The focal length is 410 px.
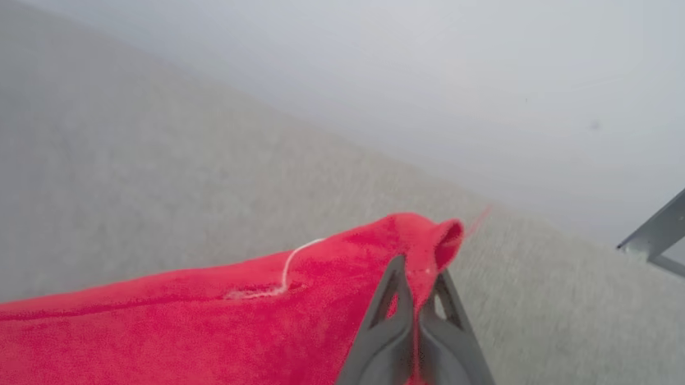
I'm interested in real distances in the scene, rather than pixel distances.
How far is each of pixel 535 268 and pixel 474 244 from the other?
34 mm

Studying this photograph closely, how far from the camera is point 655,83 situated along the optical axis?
0.290 metres

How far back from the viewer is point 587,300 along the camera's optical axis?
18.0cm

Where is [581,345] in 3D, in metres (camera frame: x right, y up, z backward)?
(0.109, -0.070, -0.166)

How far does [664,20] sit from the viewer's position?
0.264m

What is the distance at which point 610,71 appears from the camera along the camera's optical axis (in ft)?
1.001

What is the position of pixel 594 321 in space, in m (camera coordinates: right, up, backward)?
(0.119, -0.061, -0.172)

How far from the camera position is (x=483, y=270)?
7.80 inches

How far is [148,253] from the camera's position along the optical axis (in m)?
0.215

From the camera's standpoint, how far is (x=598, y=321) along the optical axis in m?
0.172

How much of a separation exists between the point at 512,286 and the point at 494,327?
25 mm

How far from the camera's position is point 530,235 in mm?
210

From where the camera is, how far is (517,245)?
20.5 centimetres

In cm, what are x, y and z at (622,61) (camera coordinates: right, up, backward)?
(22.0, 10.6, -29.5)
